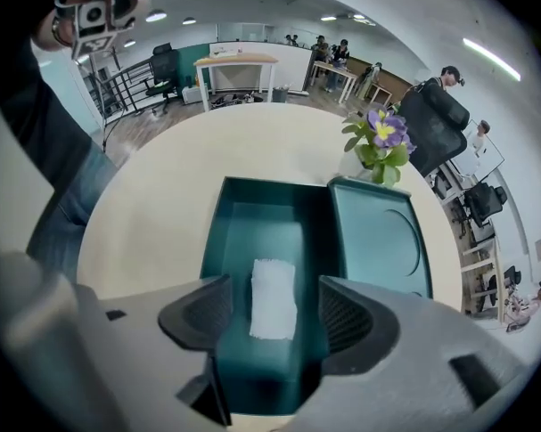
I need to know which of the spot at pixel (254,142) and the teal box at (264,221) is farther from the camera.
The spot at pixel (254,142)
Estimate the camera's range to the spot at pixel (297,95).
Approximately 2318 millimetres
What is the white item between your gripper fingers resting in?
It is resting inside the dark teal box on the round table.
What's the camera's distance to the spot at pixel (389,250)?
Approximately 120 millimetres
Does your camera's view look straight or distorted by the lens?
It is distorted by a wide fisheye lens, with curved lines and dark corners.
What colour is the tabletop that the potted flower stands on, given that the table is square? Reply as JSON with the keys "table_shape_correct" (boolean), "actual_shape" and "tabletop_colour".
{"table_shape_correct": false, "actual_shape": "round", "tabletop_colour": "cream"}
